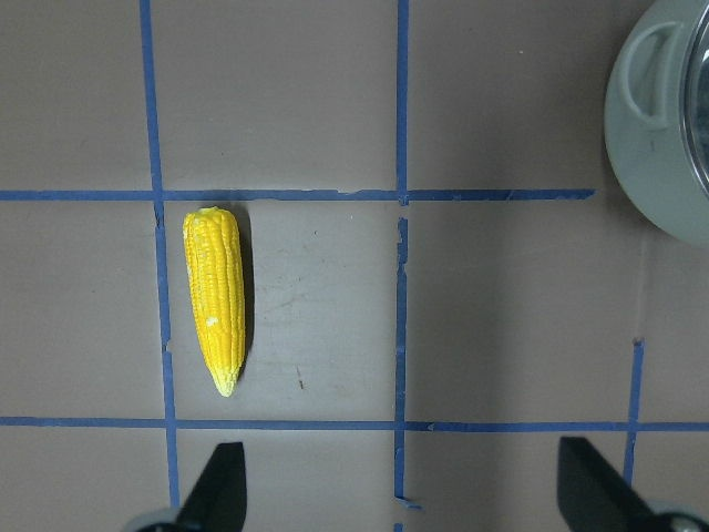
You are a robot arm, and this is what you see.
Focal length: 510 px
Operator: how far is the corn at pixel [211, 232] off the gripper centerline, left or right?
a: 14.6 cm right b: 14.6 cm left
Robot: b
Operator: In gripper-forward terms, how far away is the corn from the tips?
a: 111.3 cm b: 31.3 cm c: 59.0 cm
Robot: b
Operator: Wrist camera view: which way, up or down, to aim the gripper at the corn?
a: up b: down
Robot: a
